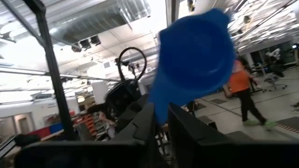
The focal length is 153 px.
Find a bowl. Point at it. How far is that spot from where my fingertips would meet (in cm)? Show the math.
Where the fingertips would meet: pixel (163, 109), depth ≈ 10.9 cm
Bowl: pixel (193, 55), depth ≈ 13.7 cm
Forward = object depth − fingertip depth = 13.7 − 10.9 = 2.8 cm
Right of the fingertips ≈ 3.0 cm
Down from the fingertips ≈ -4.3 cm
Total distance = √(forward² + right² + down²) = √(2.8² + 3.0² + (-4.3)²) = 5.9 cm
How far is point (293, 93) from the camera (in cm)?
402.1
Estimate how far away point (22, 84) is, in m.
4.190
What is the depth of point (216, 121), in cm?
387.5
